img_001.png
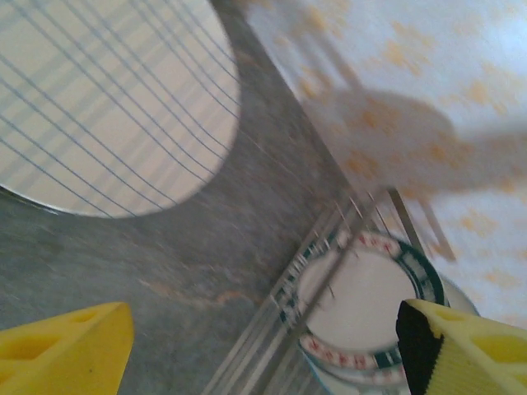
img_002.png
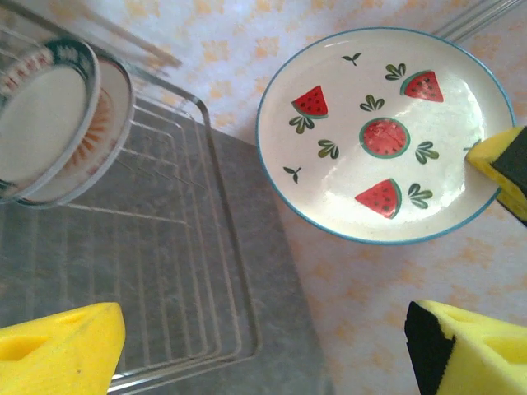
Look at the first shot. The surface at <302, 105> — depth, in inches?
18.2 inches
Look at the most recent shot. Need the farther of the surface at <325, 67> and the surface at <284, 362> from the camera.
the surface at <284, 362>
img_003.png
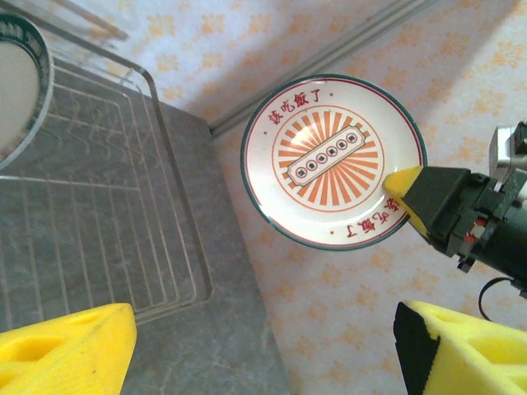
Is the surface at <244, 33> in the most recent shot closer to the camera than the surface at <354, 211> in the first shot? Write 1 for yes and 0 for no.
0
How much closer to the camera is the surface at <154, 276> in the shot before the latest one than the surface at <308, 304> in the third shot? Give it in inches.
12.7 inches
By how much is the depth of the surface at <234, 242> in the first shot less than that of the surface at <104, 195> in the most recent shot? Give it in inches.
5.5 inches
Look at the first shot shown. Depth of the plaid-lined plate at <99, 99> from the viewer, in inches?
10.3 inches
